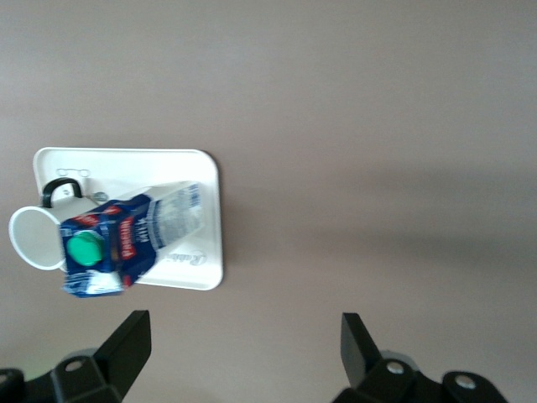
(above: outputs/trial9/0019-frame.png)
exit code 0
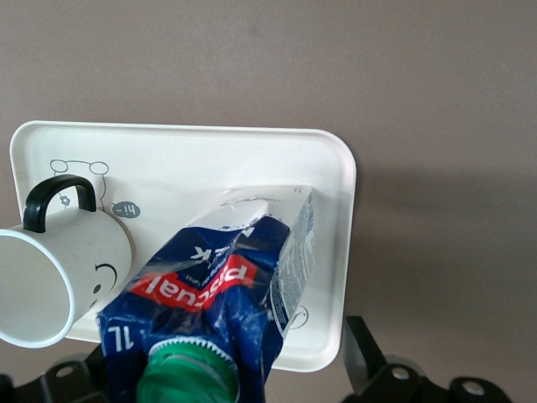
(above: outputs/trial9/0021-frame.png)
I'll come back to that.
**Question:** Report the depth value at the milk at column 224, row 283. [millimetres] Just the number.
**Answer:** 116

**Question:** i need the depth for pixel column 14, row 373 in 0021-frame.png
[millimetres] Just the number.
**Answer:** 392

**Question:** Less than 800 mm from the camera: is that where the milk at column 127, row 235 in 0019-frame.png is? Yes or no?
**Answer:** yes

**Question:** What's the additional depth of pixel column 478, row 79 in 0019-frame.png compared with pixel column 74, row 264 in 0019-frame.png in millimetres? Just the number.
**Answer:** 60

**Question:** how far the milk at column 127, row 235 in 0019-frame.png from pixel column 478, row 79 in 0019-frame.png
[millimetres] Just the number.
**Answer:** 424

